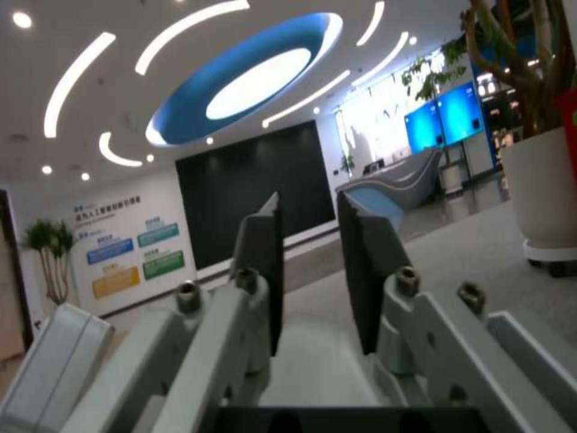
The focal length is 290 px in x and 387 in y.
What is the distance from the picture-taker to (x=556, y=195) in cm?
124.1

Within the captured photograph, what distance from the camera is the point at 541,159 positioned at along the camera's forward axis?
1255mm

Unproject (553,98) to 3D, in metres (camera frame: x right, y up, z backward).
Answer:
(1.165, 0.385, -1.281)

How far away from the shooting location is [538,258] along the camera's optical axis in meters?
1.345

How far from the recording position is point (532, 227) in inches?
54.00

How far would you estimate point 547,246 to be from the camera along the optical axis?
133.0 centimetres

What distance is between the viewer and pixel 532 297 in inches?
44.76

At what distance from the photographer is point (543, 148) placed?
124.3cm

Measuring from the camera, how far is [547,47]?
51.21 inches

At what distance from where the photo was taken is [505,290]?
1.260 m

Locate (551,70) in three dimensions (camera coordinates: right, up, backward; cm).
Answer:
(114.6, 47.5, -127.3)
